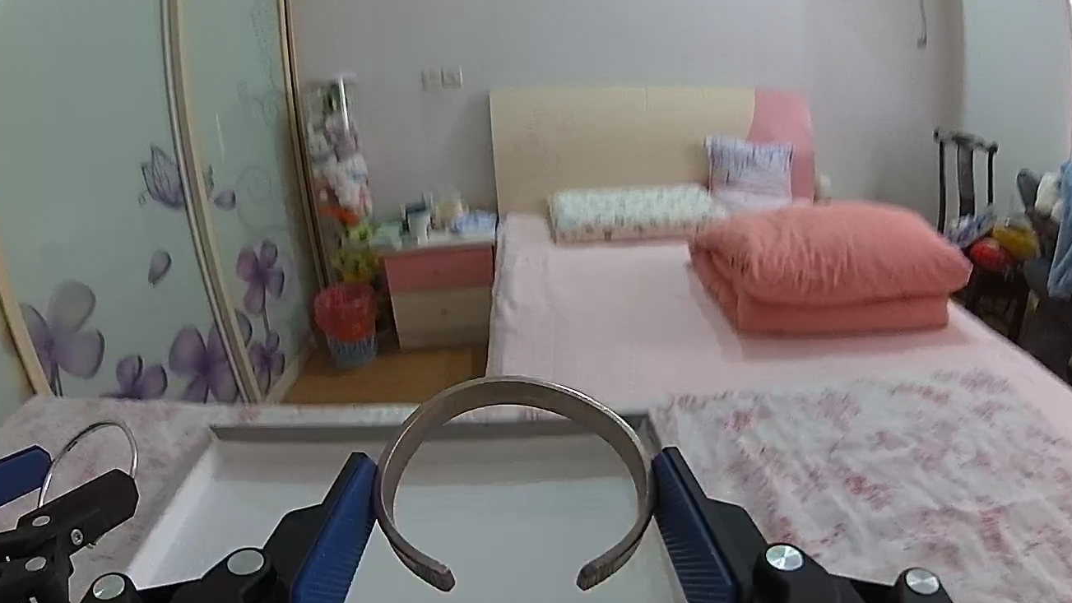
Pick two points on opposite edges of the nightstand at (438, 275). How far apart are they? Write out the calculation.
Real size ≈ 46.1 cm
Opposite edges: (435, 234), (444, 345)
Size in pixels = √((444 − 435)² + (345 − 234)²) = 111 px
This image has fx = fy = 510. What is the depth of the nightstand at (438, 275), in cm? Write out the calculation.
Depth = focal length × real size / size in pixels = 510 × 46.1 / 111 = 211.8 cm
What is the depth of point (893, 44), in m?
1.79
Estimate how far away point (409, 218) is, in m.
2.05
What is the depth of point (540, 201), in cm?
214.2
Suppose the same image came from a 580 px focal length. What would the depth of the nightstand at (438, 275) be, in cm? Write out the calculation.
Depth = focal length × real size / size in pixels = 580 × 46.1 / 111 = 240.9 cm
